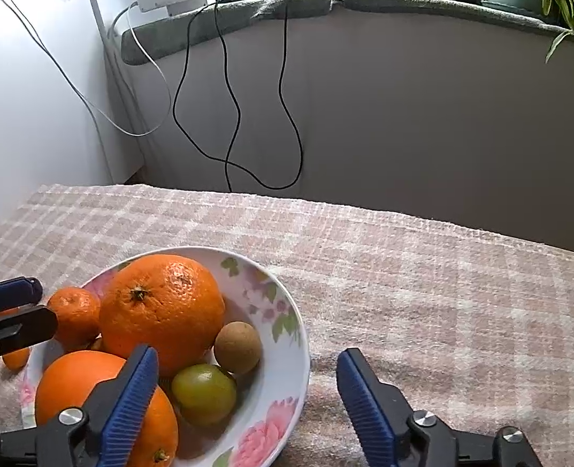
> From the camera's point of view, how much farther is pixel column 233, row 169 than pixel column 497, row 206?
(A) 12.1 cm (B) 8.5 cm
A
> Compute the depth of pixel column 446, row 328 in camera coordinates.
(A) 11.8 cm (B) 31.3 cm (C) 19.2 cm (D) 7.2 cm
C
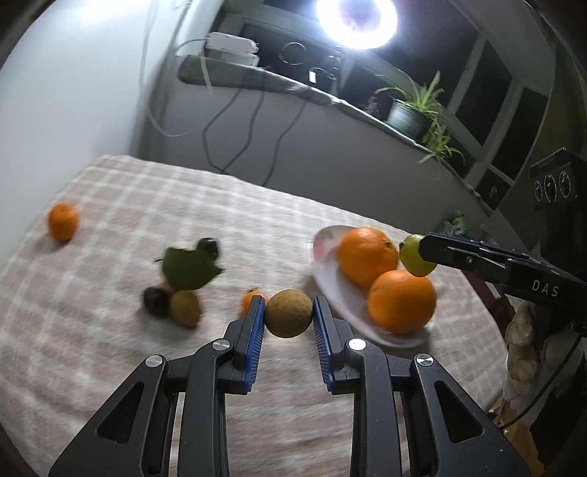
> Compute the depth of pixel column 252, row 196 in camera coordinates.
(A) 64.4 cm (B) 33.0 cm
B
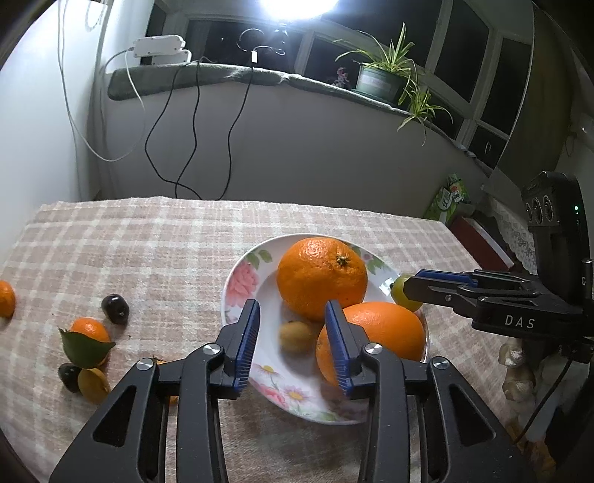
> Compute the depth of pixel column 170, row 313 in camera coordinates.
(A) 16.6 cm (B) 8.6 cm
A
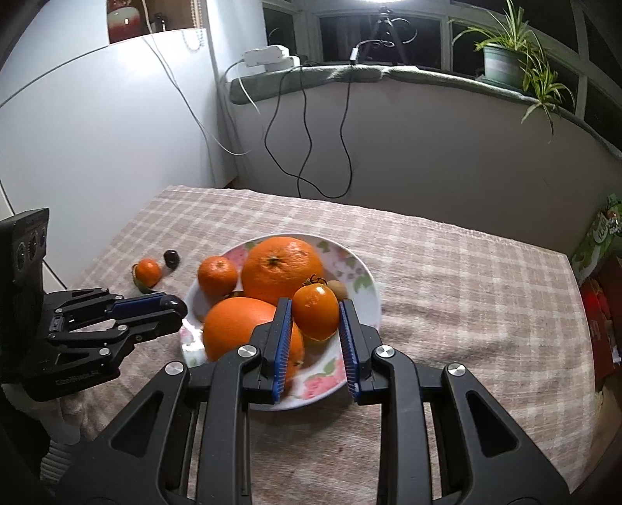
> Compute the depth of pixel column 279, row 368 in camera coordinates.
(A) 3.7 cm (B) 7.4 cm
B
